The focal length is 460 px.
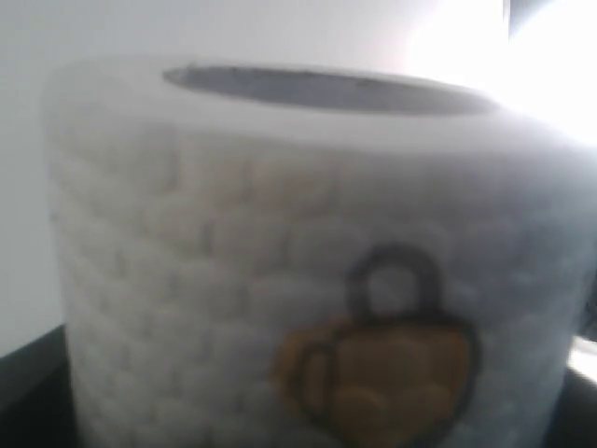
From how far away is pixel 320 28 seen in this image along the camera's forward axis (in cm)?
57.5

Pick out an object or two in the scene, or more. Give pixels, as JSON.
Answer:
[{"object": "paper towel roll", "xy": [281, 281]}]

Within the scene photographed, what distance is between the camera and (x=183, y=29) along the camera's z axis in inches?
17.70

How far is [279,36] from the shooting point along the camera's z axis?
53.1cm

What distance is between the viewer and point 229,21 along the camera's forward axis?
48.6 centimetres

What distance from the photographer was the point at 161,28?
1.425 feet

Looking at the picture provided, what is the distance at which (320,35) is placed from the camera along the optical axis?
0.575 metres
